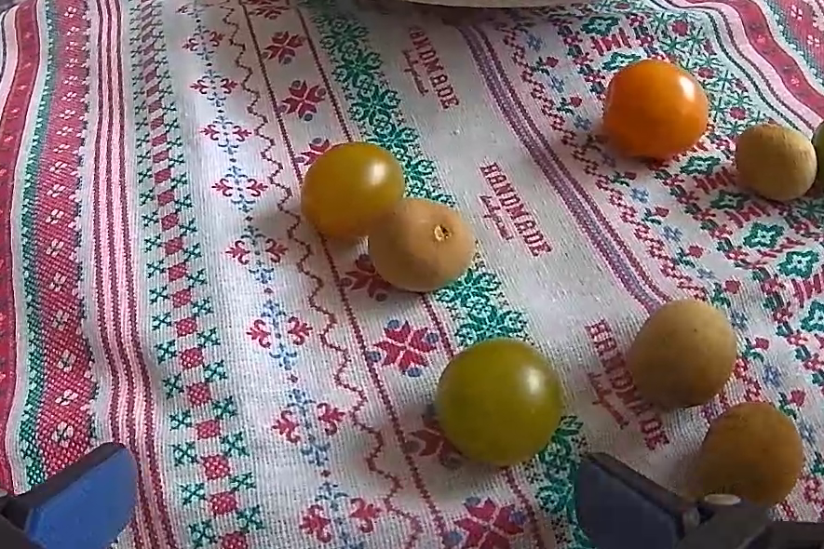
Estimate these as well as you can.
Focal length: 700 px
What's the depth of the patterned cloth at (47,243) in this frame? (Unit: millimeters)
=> 224
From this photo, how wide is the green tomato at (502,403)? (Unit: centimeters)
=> 2.9
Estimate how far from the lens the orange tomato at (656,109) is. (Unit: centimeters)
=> 20.0
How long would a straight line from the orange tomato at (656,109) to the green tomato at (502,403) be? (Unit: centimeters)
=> 11.4
